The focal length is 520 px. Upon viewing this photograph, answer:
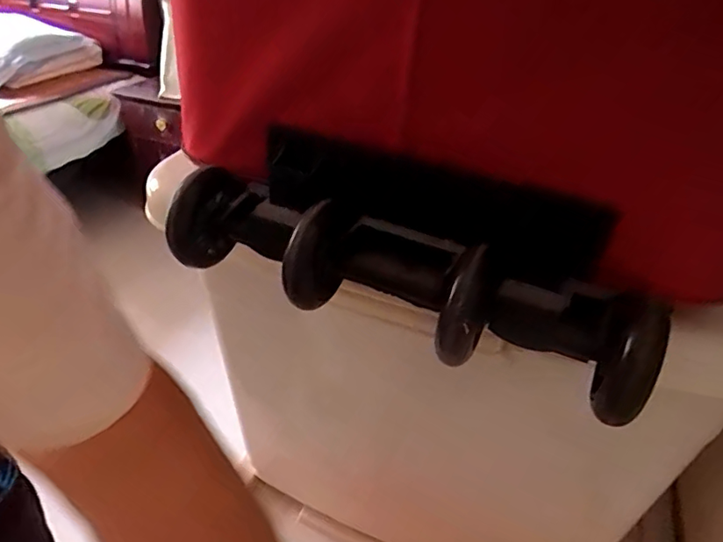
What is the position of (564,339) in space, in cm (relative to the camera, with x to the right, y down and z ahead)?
(10.5, 3.6, 27.1)

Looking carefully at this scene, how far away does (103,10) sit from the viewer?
2180 millimetres

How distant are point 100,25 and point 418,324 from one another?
239.9 centimetres

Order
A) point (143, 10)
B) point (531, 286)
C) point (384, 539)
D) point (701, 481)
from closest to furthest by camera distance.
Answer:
point (531, 286) < point (701, 481) < point (384, 539) < point (143, 10)

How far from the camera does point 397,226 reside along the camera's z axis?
12.53 inches

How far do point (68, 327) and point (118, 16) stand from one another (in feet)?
7.835

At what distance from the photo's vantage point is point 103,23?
217.6 cm

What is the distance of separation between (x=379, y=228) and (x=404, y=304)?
0.055m

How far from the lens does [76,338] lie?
0.694ft

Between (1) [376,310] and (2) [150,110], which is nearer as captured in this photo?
(1) [376,310]

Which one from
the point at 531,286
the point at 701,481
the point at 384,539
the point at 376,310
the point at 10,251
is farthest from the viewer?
the point at 384,539

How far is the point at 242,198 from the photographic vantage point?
349 millimetres

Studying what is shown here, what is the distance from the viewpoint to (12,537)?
561 millimetres

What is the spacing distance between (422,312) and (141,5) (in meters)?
2.310

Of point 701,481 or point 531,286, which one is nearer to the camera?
point 531,286

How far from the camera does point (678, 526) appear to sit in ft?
1.881

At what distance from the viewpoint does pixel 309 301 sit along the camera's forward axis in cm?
31.5

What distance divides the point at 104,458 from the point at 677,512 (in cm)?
60.0

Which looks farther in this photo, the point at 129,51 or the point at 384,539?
the point at 129,51

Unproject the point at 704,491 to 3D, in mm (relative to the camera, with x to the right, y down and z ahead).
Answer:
(358, 231, 548)

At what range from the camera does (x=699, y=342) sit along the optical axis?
0.971 feet

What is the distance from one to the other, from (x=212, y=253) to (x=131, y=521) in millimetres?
166

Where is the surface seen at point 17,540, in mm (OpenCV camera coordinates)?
(-370, 290, 565)
